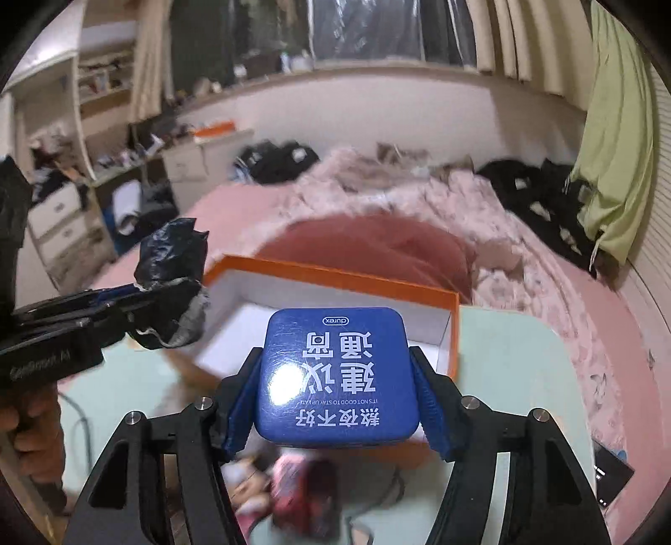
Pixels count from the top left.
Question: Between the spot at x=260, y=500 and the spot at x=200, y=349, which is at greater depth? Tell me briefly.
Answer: The spot at x=200, y=349 sits farther back.

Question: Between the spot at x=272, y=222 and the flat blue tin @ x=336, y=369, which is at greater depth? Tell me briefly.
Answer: The spot at x=272, y=222 sits farther back.

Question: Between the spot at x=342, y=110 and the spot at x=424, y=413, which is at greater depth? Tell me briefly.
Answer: The spot at x=342, y=110 sits farther back.

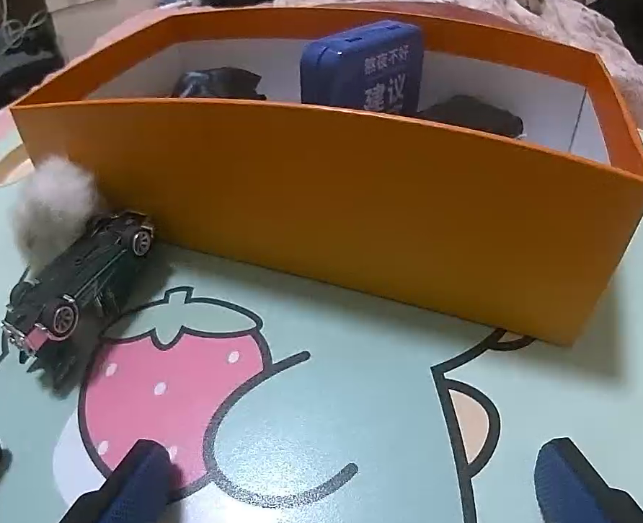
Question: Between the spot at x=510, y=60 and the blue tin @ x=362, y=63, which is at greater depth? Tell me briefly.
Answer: The spot at x=510, y=60 sits farther back.

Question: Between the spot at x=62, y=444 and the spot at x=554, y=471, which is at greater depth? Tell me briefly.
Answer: The spot at x=62, y=444 sits farther back.

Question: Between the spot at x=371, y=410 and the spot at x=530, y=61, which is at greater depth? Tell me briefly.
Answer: The spot at x=530, y=61 sits farther back.

